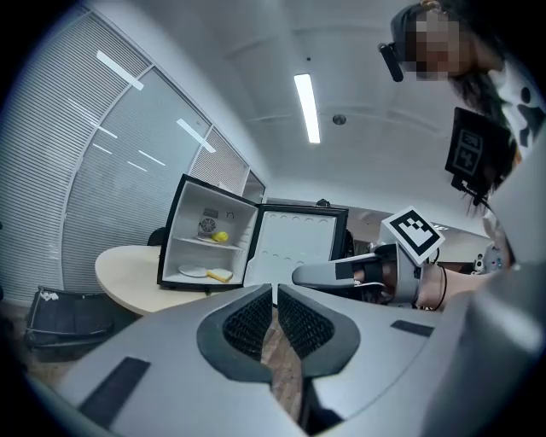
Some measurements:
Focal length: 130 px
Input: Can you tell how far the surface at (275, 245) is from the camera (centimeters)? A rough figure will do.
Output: 57 centimeters.
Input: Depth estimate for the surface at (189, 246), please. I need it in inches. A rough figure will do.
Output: 25 inches.
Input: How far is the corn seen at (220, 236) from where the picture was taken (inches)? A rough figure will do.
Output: 24 inches.
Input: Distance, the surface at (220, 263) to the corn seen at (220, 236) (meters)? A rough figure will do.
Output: 0.24 meters.
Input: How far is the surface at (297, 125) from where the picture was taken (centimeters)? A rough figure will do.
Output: 238 centimeters.
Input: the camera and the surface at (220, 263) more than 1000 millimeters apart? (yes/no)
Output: No.
